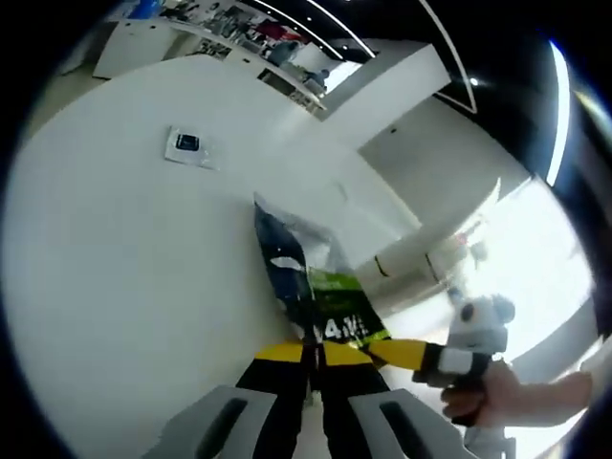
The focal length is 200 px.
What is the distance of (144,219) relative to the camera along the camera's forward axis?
8.8 cm

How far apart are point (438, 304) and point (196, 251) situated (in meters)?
0.620

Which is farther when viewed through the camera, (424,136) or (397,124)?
(397,124)

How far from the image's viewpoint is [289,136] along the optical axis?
1.099 feet

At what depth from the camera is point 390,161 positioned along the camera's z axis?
2684 mm

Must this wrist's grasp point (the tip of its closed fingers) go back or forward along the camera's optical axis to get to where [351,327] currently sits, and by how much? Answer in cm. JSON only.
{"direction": "forward", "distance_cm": 2.3}

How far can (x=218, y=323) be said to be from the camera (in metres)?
0.095

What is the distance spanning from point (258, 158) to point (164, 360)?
21.9 cm

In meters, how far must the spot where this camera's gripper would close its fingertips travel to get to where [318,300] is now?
0.024

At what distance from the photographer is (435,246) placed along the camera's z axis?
0.156 meters

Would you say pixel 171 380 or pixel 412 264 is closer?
pixel 171 380

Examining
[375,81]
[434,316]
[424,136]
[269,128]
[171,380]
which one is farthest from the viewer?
[424,136]

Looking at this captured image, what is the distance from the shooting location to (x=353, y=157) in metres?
0.735

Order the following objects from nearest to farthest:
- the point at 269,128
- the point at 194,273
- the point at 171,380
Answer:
the point at 171,380 < the point at 194,273 < the point at 269,128

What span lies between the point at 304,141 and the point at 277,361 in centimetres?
41.3

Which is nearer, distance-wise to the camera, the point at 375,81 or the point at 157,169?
the point at 157,169

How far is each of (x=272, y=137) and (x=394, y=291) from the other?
0.904ft

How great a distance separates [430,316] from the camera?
1.251ft

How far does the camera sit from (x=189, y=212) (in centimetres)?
11.5

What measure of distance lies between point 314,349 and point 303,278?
0.049m

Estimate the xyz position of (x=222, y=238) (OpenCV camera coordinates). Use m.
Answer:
(-0.062, -0.007, 0.126)

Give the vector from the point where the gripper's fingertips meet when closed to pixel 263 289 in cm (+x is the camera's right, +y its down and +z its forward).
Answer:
(-3.1, -2.4, 0.4)

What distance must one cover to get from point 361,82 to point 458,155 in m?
1.571

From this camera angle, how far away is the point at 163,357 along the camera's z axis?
63 mm

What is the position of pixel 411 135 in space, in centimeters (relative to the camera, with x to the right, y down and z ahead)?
(147.3, -174.7, 248.7)

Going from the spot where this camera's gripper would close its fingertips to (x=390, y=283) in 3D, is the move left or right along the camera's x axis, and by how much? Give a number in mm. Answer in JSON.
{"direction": "right", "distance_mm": 74}

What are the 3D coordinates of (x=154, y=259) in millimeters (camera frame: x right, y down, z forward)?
(-86, 5, 84)
